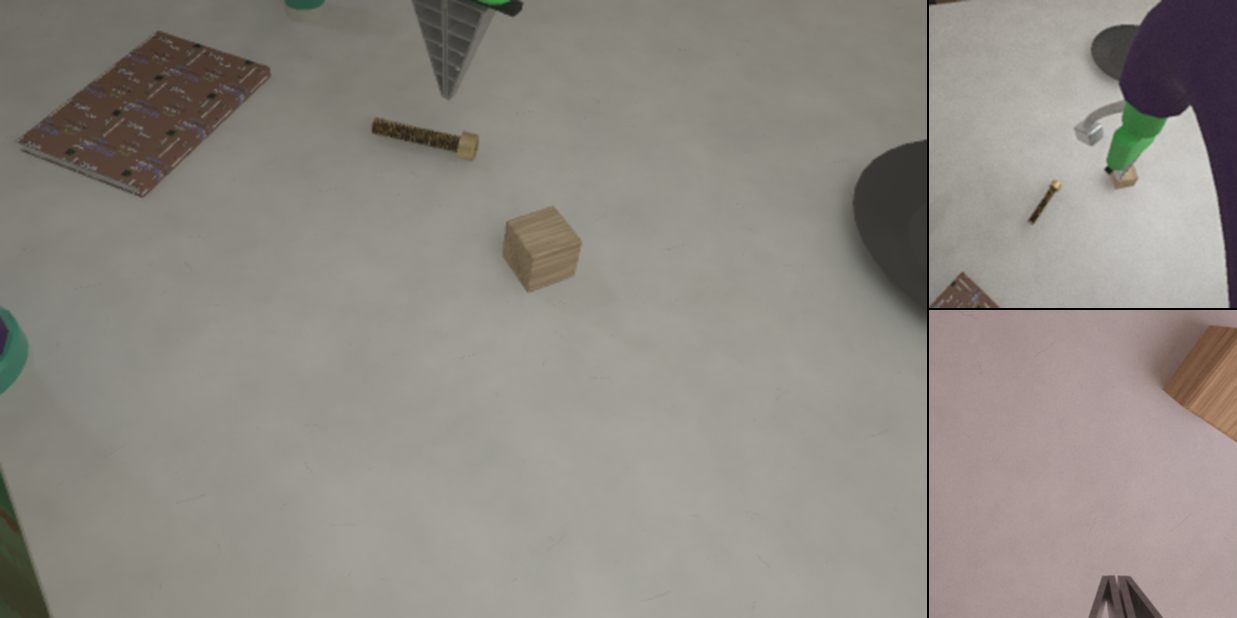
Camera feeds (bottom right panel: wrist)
depth at the spot at pixel (x=1077, y=505) (inches): 9.6
depth at the block at pixel (x=1225, y=382) (inches): 6.5
range to the spot at pixel (x=1130, y=551) (inches): 10.4
nearer the camera, the spot at pixel (x=1110, y=508) or the spot at pixel (x=1056, y=392): spot at pixel (x=1056, y=392)
